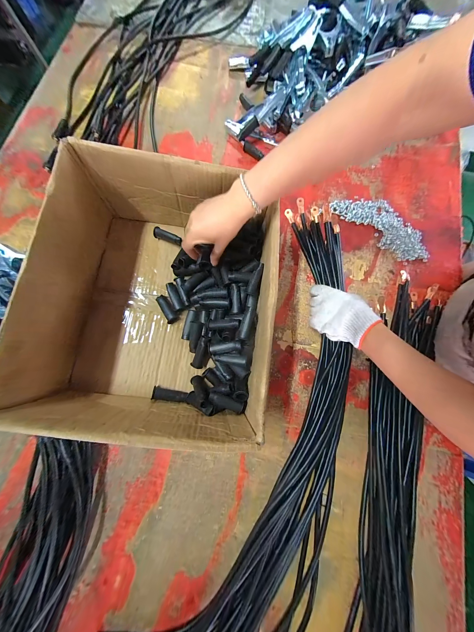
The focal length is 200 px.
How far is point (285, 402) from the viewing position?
0.413 metres

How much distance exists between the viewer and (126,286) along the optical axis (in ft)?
1.369

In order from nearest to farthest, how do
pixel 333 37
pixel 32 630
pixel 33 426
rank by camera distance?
pixel 33 426 < pixel 32 630 < pixel 333 37

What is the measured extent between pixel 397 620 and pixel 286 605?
0.163 meters

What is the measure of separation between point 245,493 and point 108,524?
0.843 feet

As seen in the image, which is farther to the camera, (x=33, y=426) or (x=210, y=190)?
(x=210, y=190)

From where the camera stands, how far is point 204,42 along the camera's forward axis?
2.163ft

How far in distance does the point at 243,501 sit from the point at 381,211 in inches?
27.68

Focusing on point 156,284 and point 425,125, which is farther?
point 156,284

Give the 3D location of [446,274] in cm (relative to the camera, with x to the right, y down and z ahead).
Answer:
(47.1, -9.2, 45.7)

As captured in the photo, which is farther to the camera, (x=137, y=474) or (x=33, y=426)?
(x=137, y=474)

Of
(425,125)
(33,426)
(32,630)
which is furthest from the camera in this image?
(32,630)

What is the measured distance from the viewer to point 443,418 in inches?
9.30

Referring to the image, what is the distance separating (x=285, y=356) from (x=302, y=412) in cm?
11.5

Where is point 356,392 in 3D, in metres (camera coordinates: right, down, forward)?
(0.242, 0.156, 0.413)

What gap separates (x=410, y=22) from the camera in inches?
18.05

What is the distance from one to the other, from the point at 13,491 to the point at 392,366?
71.4 centimetres

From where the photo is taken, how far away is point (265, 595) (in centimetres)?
33.2

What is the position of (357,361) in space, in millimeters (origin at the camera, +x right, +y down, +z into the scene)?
(255, 95, 429)

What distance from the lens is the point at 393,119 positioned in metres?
0.209

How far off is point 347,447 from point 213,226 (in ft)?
1.538

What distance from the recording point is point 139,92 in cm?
58.8

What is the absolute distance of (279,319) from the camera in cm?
45.0
